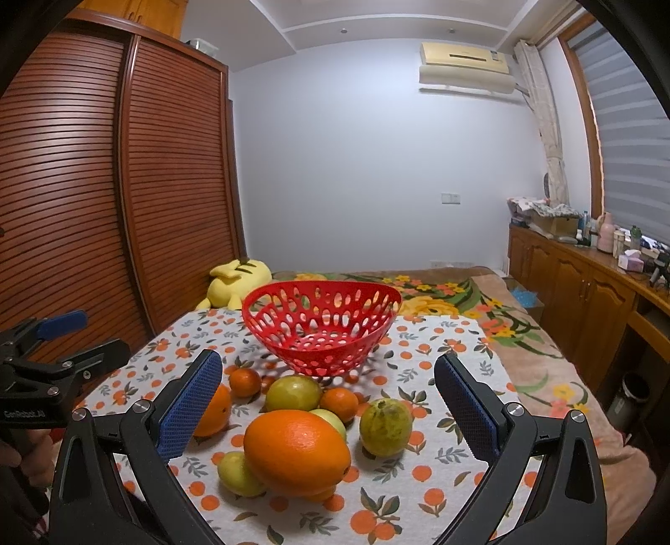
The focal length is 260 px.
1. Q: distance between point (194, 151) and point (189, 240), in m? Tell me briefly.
Approximately 0.43 meters.
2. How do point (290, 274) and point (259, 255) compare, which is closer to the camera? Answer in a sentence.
Point (290, 274) is in front.
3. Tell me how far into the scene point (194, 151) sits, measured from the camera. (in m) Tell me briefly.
1.02 meters or so.
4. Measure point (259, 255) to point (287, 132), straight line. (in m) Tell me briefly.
Roughly 1.24 meters.
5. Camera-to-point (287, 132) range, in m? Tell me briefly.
About 2.07 meters.
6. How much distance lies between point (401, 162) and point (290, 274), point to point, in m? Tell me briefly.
Straight line: 1.33 meters.
